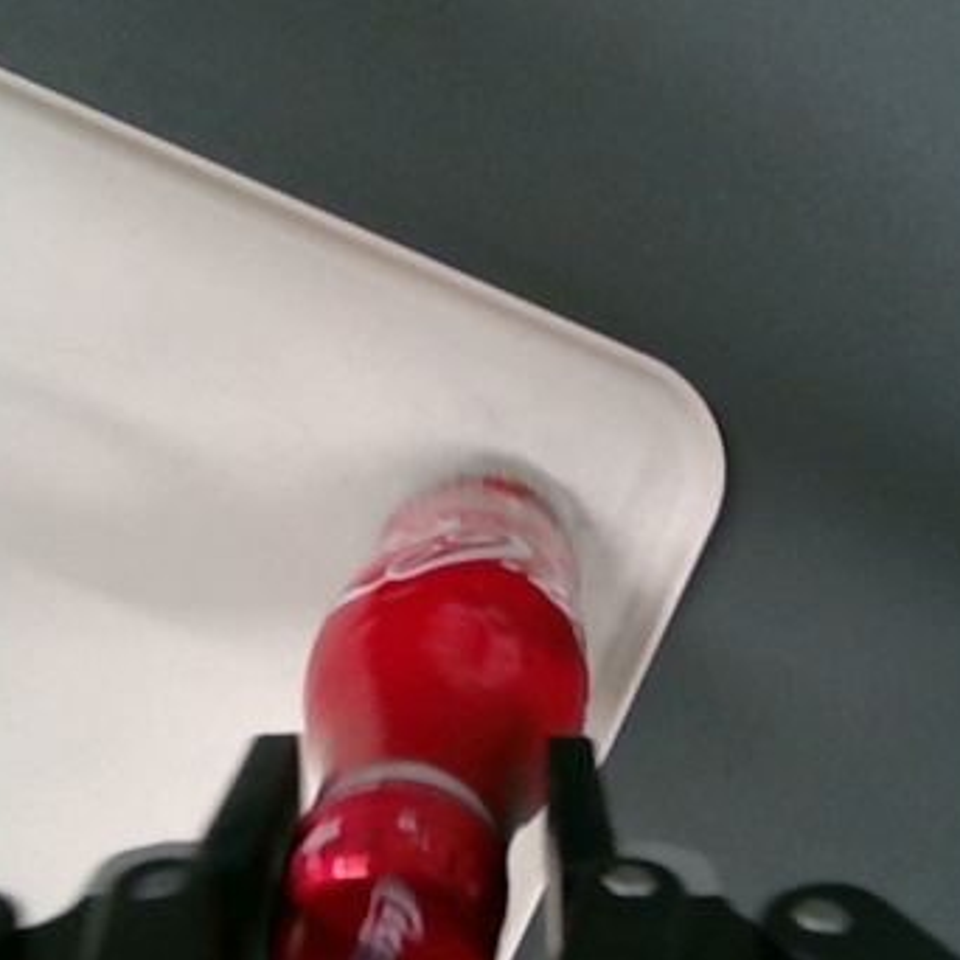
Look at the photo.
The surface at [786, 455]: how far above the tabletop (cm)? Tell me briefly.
Its height is 0.0 cm.
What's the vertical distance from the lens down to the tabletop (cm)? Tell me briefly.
The camera is at 31.8 cm.
